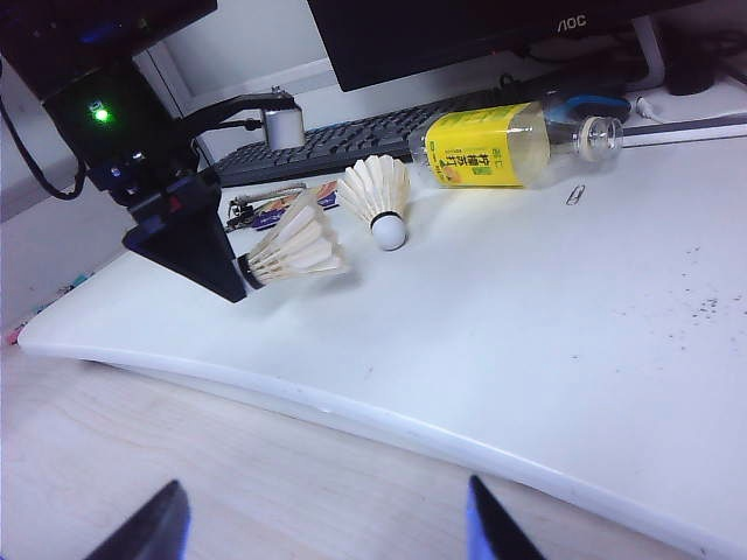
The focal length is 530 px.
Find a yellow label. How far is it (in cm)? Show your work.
Position in the image: (468, 140)
Opposite edges: (476, 110), (476, 186)
Size in pixels = 186 - 110 = 76 px
Actual size ≈ 6.2 cm
Distance = focal length · actual size / size in pixels = 530 · 6.2 / 76 = 43.2 cm
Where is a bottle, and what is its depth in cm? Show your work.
Position in the image: (509, 145)
Opposite edges: (413, 160), (621, 132)
Size in pixels = √((621 - 413)² + (160 - 132)²) = 210 px
Actual size ≈ 17.5 cm
Distance = focal length · actual size / size in pixels = 530 · 17.5 / 210 = 44.2 cm
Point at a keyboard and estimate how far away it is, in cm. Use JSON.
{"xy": [333, 146], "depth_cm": 63.9}
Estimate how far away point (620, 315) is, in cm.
27.0
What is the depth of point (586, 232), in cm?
34.3
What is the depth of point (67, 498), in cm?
40.0
